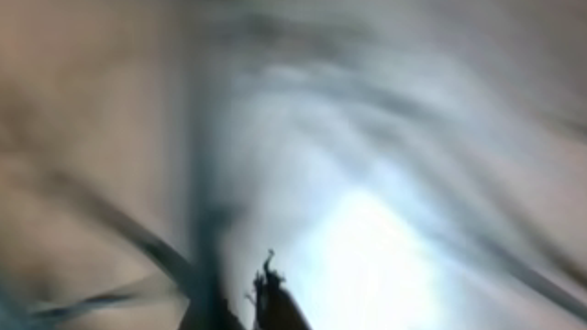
How far away from the viewer does the surface at <360, 327> sit? In centimeters, please. Answer: about 22.9 cm
How far away from the viewer does the surface at <413, 52> sit? In centimeters, please. Answer: about 18.8 cm
How far away from the viewer does the surface at <584, 136> sit? In centimeters, please. Answer: about 17.8 cm
How far away from the viewer does the surface at <294, 101> sit? In centimeters, please. Answer: about 21.0 cm
How far away from the viewer does the surface at <422, 2> sit? In centimeters, please. Answer: about 18.2 cm
How far away from the viewer does the surface at <88, 105> sit? In centimeters, please. Answer: about 24.9 cm
